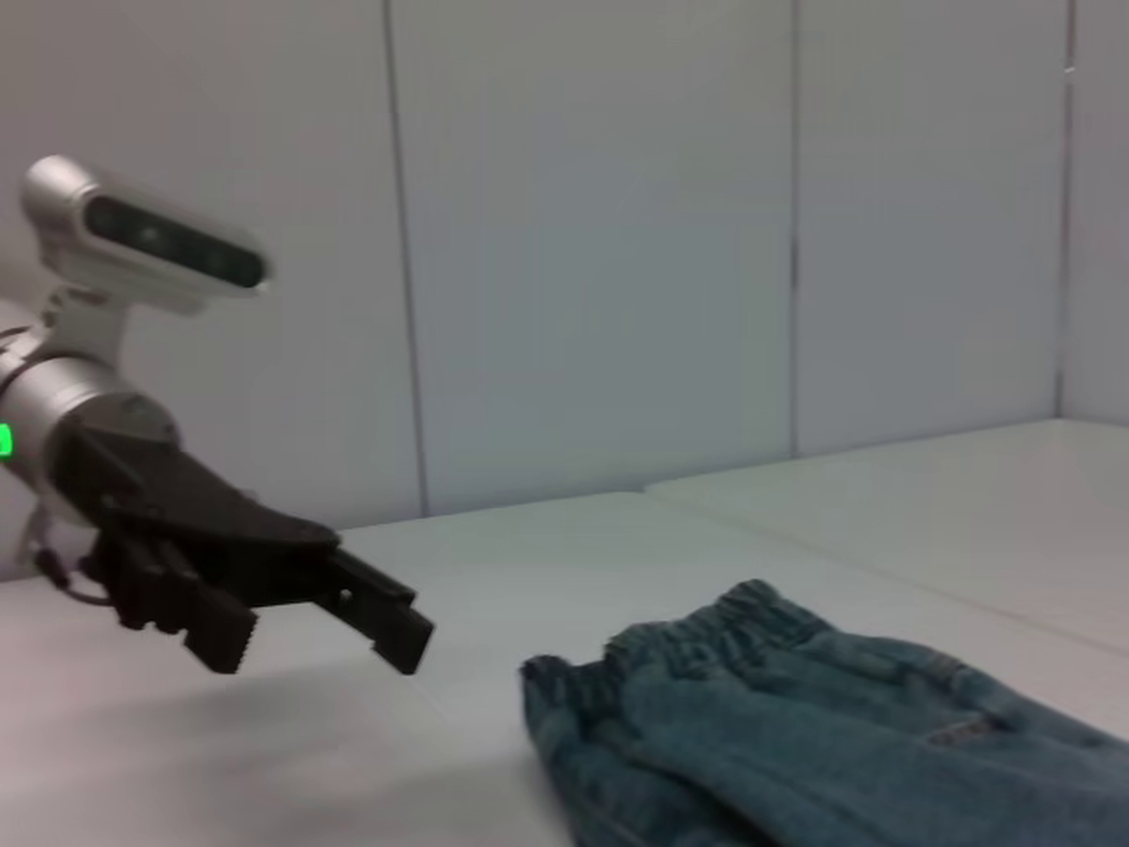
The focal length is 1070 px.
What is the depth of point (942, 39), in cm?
104.4
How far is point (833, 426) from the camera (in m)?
1.06
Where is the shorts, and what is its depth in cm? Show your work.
Position in the image: (831, 742)
Endpoints: (524, 712), (1062, 712)
Size in the image = 1062 - 524 = 538 px
Real size ≈ 22.9 cm
Distance = focal length × real size / size in the image = 1070 × 22.9 / 538 = 45.5 cm
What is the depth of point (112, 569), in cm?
38.1
